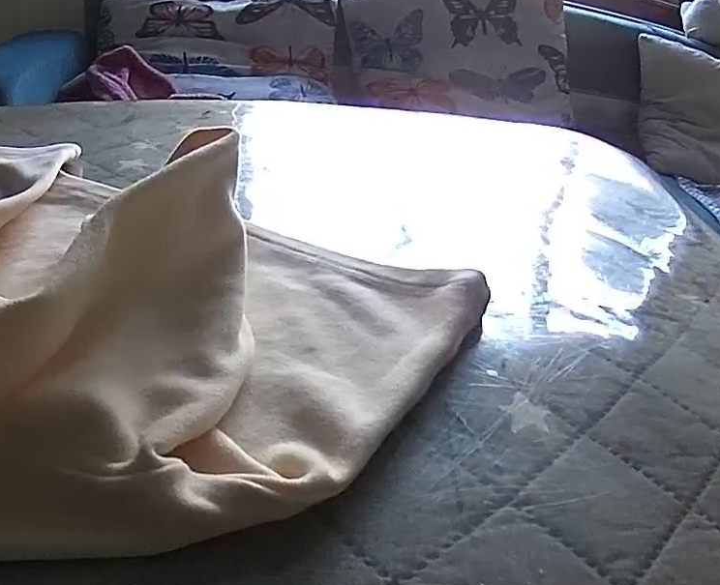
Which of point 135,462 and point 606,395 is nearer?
point 135,462

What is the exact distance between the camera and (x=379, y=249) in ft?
1.273

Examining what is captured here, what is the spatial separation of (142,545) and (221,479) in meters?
0.030

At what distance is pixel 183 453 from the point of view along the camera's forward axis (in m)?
0.215

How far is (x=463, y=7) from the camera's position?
183.2 cm

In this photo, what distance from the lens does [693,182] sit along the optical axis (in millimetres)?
1853

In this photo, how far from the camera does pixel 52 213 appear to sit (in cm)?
38.7

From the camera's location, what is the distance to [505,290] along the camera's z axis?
14.39 inches

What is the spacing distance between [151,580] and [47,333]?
0.078 metres

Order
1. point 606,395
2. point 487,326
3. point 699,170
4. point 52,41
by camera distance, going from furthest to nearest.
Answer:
point 699,170 → point 52,41 → point 487,326 → point 606,395

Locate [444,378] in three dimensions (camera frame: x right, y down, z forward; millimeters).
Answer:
(35, 34, 288)

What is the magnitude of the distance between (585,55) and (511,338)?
1939 millimetres

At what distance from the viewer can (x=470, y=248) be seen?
404 millimetres

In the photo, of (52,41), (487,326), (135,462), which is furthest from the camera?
(52,41)

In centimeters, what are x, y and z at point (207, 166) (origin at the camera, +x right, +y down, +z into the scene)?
(-5.6, -4.9, 26.8)

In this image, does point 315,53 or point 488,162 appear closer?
point 488,162

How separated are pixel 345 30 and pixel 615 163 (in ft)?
4.541

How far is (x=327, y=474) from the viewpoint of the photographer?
8.34 inches

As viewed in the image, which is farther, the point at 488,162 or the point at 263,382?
the point at 488,162

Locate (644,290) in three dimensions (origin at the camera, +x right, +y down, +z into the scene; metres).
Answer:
(0.165, -0.007, 0.393)

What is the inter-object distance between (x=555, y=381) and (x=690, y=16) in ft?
7.618

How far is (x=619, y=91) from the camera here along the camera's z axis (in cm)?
203.8

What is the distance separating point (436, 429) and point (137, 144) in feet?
1.180
